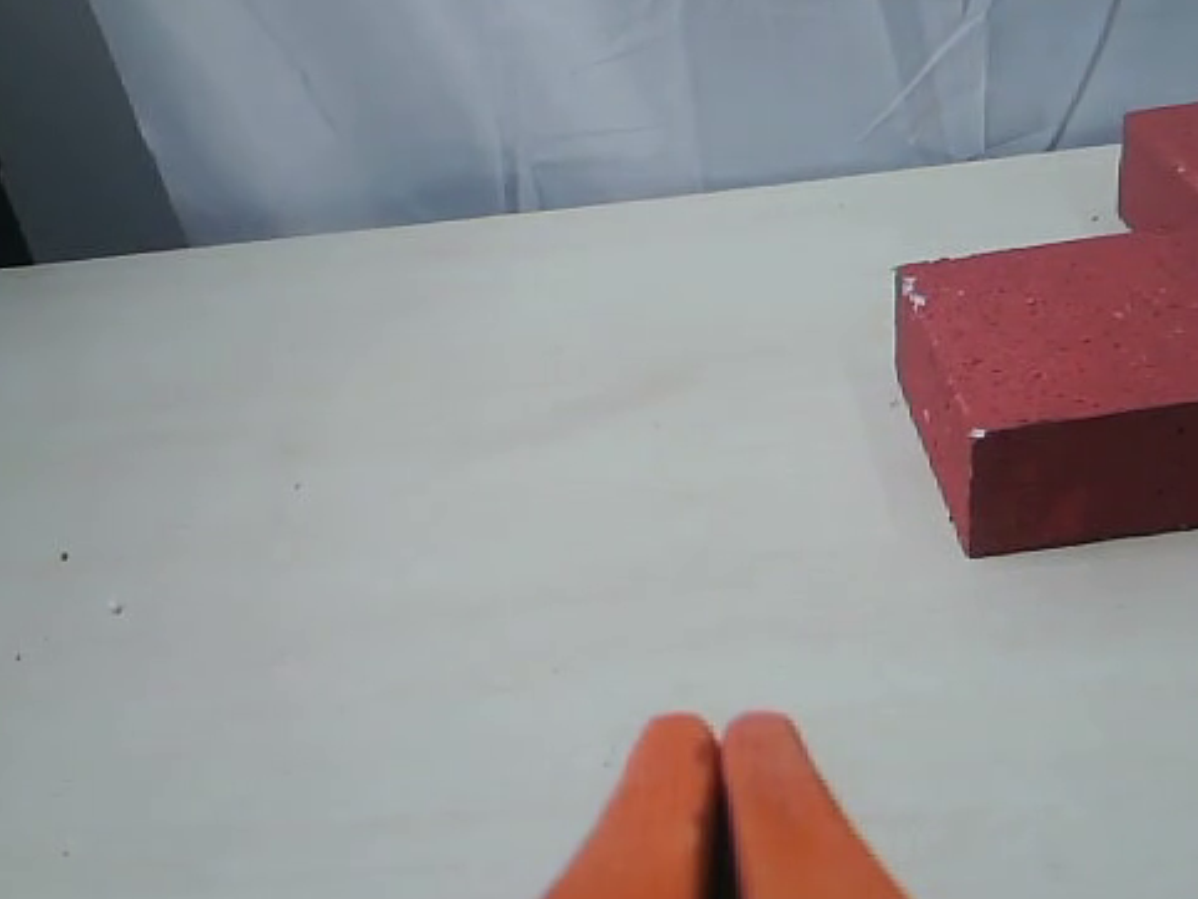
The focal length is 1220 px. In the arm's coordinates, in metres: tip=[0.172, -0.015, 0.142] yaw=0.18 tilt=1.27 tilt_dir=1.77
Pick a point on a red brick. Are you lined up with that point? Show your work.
Red brick: pixel (1119, 386)
Spot straight below the gripper: below the image
Gap right in the image ≈ 0.123 m
Gap up in the image ≈ 0.251 m
Image right, in the arm's axes = (cos(yaw), sin(yaw)) = (cos(0.18), sin(0.18)) = (0.984, 0.179)
Image up, in the arm's axes = (-sin(yaw), cos(yaw)) = (-0.179, 0.984)
Move = gap right * image right + gap up * image up = 0.123 * (0.984, 0.179) + 0.251 * (-0.179, 0.984) = (0.076, 0.269) m
Goal = tip + move = (0.172, -0.015) + (0.076, 0.269) = (0.248, 0.254) m
Distance to move = sqrt(0.076^2 + 0.269^2) = 0.280 m
Lined up (within 0.02 m)? 0.280 >= 0.02, so no
